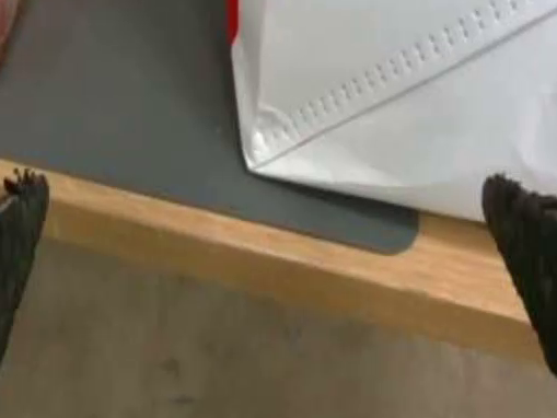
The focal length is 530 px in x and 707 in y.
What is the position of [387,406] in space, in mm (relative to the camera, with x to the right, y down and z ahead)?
(205, 280, 1042)

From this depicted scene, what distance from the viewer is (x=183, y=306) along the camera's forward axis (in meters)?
1.080

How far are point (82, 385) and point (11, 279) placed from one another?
954mm

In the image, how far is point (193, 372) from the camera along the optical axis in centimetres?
101.3

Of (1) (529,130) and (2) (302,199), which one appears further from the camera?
(2) (302,199)

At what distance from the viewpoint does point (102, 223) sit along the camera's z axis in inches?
9.06

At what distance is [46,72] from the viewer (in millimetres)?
263

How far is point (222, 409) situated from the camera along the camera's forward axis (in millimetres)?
988

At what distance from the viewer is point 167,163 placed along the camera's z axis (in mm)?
241

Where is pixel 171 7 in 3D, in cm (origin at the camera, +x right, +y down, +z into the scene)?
(-6.2, -8.8, 30.3)

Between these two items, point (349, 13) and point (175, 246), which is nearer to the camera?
point (349, 13)

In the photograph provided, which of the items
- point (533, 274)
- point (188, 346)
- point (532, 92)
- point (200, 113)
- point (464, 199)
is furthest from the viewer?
point (188, 346)

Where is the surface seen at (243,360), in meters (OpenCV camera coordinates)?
(-0.069, 0.220, 1.042)

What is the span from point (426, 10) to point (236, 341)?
3.018ft

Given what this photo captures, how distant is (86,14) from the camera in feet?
0.954

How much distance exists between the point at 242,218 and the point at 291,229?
2.1 cm

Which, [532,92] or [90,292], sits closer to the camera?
[532,92]

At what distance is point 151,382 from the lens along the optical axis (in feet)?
3.250

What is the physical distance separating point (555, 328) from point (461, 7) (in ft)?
0.327

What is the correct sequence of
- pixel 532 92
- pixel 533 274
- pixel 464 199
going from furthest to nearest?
pixel 464 199, pixel 532 92, pixel 533 274

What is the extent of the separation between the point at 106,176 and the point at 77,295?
89.7 cm

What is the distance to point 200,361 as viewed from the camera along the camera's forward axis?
1028 mm

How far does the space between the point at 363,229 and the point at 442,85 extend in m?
0.059
